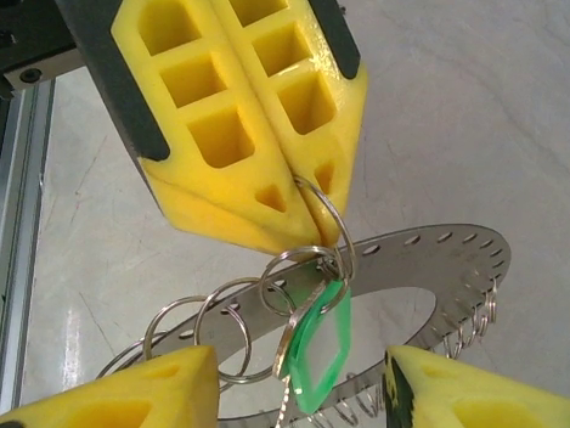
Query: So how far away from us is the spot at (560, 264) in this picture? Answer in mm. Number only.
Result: 302
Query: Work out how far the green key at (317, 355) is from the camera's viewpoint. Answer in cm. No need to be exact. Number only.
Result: 11
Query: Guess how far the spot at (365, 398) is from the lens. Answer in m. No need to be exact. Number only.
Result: 0.26
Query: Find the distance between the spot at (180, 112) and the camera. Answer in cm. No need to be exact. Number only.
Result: 9
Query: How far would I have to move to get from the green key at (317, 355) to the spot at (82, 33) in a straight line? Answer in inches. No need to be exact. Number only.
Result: 3
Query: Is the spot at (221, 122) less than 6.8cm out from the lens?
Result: Nope.
